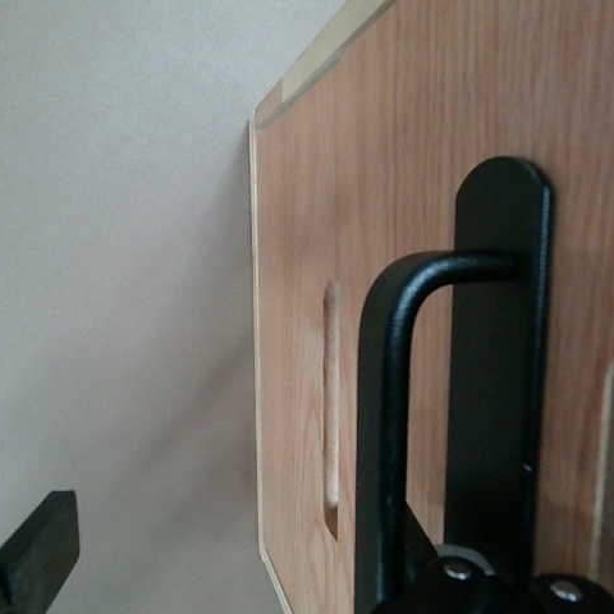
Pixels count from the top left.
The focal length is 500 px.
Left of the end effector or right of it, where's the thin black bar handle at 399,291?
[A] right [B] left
[A] right
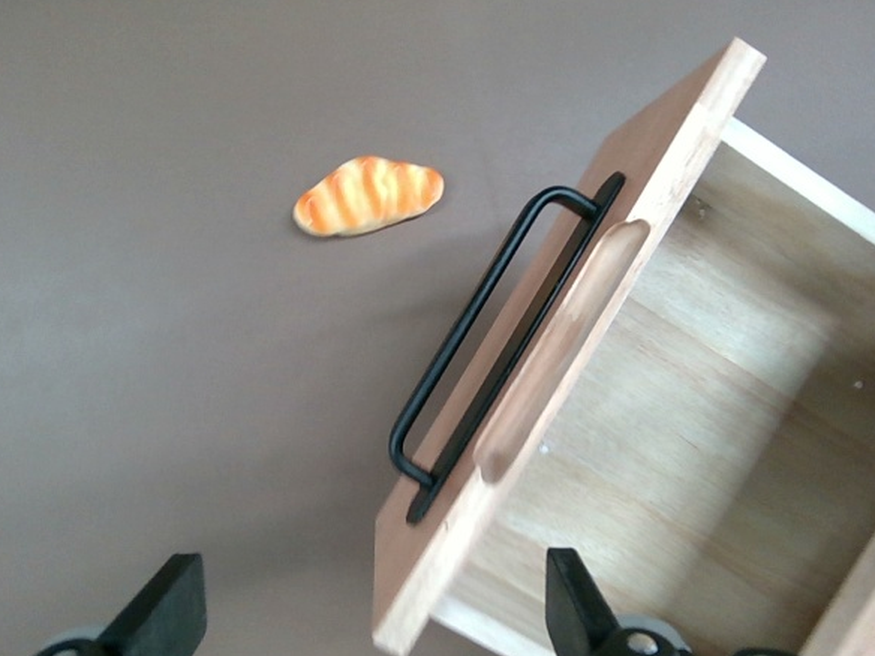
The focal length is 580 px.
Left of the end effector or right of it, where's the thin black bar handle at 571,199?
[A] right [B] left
[A] right
